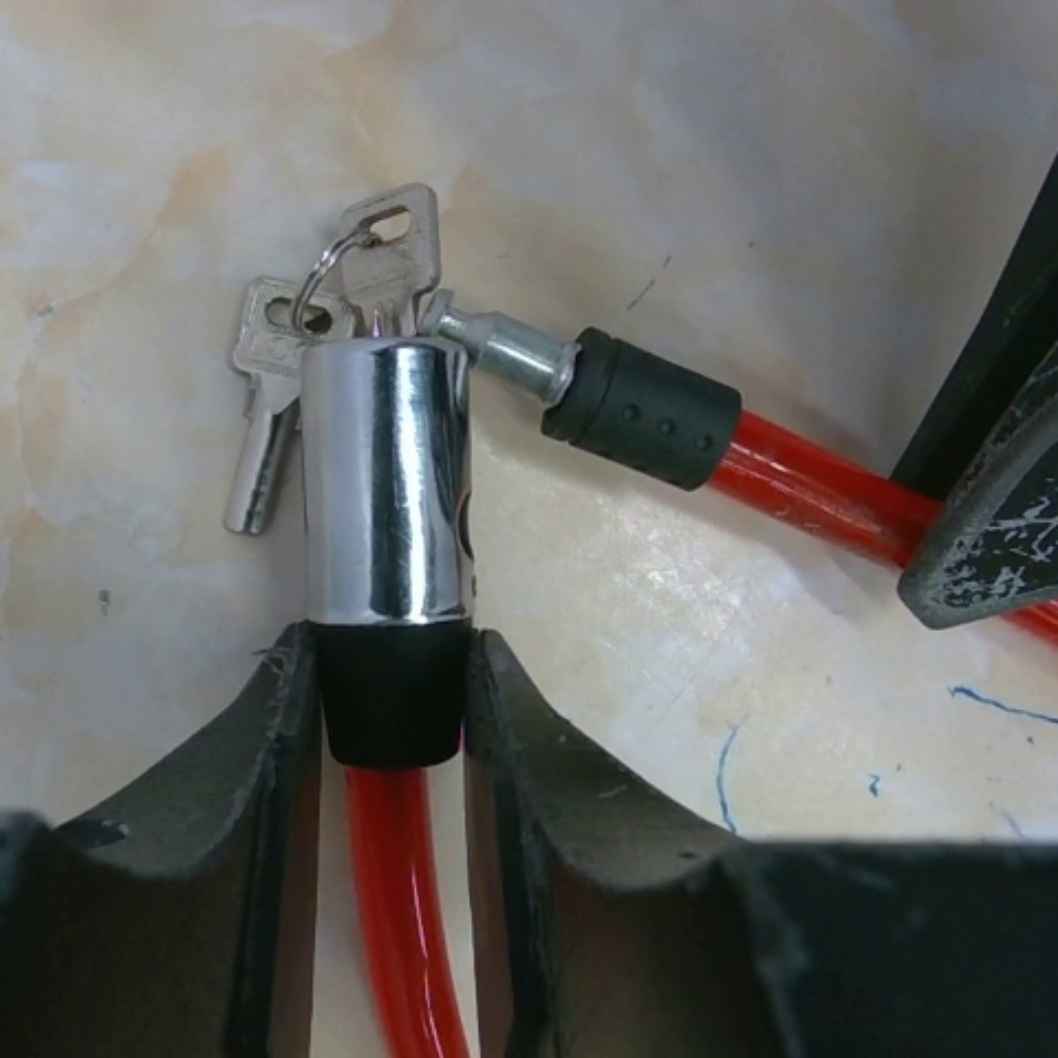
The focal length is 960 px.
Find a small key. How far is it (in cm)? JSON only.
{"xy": [267, 353], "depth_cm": 15.1}
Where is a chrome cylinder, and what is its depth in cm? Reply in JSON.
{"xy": [384, 384], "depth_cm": 12.9}
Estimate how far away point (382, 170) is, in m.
0.157
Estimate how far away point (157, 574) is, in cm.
15.2
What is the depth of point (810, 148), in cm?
16.7
